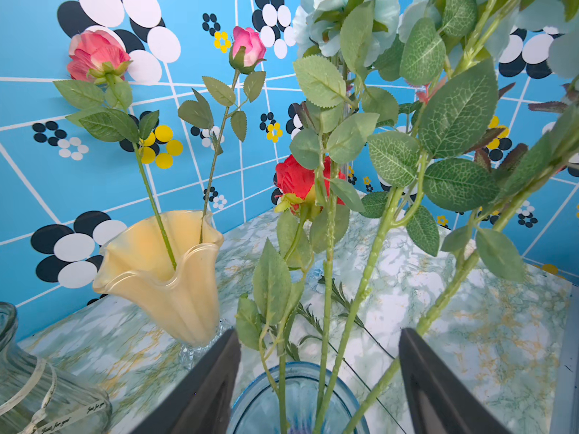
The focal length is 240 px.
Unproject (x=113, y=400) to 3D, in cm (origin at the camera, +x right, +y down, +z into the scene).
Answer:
(-26.3, 26.0, 41.5)

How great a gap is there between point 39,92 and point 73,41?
0.094m

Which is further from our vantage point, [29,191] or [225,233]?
[225,233]

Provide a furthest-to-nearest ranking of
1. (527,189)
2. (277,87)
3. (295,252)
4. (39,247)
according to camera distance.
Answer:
1. (277,87)
2. (39,247)
3. (295,252)
4. (527,189)

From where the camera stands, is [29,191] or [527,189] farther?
[29,191]

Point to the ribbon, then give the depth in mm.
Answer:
(69, 418), 328 mm

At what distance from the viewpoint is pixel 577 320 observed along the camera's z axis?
399 millimetres

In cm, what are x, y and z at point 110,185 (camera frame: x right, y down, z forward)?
(-34.9, -6.0, 51.9)

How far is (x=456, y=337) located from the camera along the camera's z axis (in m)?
0.412

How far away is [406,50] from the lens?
0.128 meters

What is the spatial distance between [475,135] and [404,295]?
0.447 meters

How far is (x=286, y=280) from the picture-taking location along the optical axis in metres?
0.194

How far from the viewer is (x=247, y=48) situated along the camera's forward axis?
1.154 ft

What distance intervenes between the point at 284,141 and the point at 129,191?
417 mm

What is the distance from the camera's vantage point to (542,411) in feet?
1.042

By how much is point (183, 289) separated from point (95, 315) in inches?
14.34

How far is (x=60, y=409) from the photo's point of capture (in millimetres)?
321

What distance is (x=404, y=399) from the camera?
35.7cm
